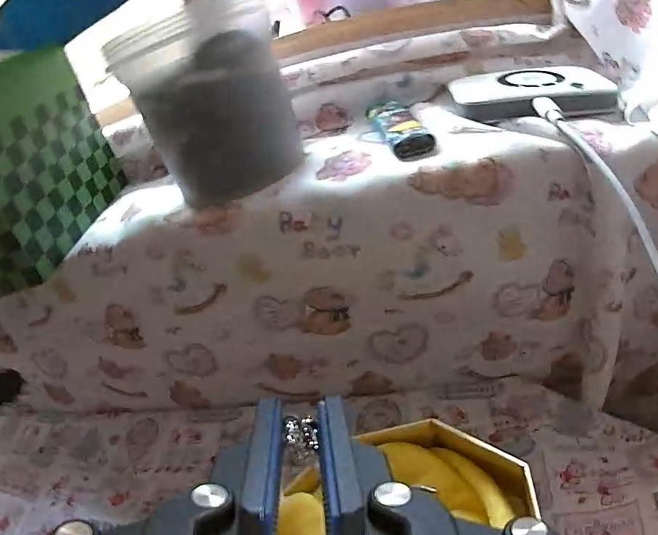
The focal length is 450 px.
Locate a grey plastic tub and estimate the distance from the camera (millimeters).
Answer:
(223, 125), 207 millimeters

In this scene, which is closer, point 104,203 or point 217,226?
point 217,226

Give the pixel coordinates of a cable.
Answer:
[617, 189]

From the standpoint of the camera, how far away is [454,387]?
0.26 m

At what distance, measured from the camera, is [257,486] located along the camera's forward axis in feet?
0.26

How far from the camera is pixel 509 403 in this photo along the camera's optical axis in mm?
244

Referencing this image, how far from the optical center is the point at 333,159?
8.98 inches

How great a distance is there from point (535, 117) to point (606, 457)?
0.623 feet

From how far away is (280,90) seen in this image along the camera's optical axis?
0.725ft

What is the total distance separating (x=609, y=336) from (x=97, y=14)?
35.5 cm

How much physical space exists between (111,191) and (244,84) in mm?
158

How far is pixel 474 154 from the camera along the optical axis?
0.19 m

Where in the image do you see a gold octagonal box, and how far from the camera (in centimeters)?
(524, 477), 14.9 centimeters

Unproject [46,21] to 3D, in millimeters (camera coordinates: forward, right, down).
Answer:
(226, -190, -175)

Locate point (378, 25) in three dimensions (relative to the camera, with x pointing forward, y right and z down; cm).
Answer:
(29.7, 3.9, -18.2)

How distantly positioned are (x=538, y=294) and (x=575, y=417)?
80mm

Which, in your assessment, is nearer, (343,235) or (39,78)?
(343,235)

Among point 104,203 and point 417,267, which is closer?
point 417,267

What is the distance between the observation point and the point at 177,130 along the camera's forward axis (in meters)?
0.21

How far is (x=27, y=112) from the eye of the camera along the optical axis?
0.21 metres
